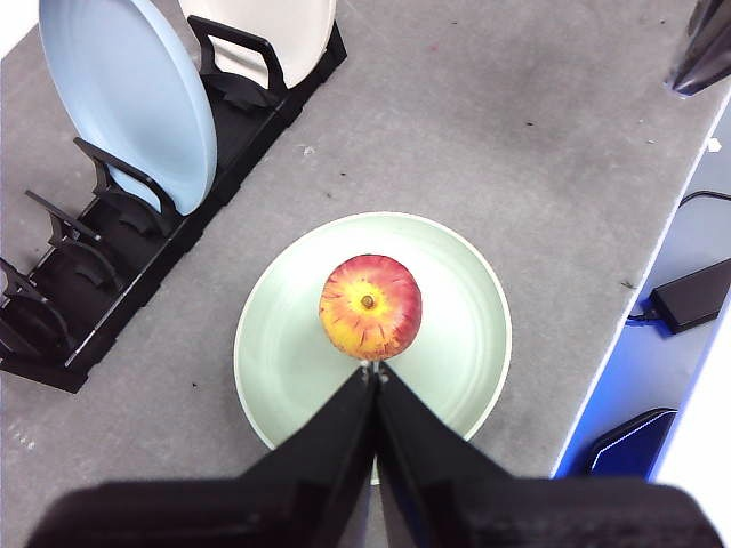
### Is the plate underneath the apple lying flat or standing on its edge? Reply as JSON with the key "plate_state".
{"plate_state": "lying flat"}

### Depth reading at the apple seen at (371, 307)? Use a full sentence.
The depth at the apple seen at (371, 307) is 13.0 inches.

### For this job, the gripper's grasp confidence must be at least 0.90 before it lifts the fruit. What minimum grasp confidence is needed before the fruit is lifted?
At least 0.90

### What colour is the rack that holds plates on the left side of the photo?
Black

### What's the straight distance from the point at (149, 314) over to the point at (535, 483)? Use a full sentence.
The real-world distance between the point at (149, 314) and the point at (535, 483) is approximately 17.6 inches.

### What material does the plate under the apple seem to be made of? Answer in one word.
Ceramic

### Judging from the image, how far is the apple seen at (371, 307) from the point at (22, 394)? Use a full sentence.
The point at (22, 394) lies at a distance from the apple seen at (371, 307) of about 12.9 inches.

